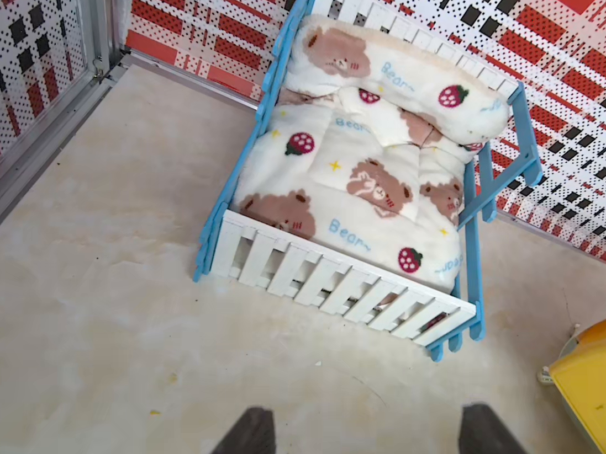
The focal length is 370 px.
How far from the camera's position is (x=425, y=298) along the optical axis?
1.227 ft

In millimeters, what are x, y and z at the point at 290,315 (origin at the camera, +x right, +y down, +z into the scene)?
(-10, 92, 429)

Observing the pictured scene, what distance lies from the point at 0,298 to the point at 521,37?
630mm

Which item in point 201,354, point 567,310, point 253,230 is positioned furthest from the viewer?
point 567,310

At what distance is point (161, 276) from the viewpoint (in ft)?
1.350

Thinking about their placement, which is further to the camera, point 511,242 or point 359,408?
point 511,242

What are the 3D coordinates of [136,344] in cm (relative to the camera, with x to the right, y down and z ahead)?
(-14.7, 10.0, 37.3)

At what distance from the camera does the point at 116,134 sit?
481mm

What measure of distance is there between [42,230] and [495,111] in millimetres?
500

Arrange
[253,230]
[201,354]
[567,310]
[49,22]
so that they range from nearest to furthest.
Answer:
[253,230]
[201,354]
[49,22]
[567,310]

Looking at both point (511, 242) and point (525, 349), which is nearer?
point (525, 349)

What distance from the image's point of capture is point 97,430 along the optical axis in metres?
0.335

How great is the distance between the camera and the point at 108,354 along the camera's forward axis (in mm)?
363

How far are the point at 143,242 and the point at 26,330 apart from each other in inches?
4.46

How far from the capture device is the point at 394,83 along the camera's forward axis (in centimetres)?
43.2

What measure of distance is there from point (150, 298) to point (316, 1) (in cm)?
35.2

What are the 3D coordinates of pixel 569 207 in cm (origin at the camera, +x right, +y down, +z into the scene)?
(52.4, -3.6, 65.5)

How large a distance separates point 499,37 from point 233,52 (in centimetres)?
38.5

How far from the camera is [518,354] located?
49.4cm

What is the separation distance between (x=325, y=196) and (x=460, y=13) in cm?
29.8

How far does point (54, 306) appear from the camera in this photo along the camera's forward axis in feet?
1.221

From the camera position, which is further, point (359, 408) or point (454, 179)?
point (454, 179)

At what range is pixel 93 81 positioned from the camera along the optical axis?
0.554 meters
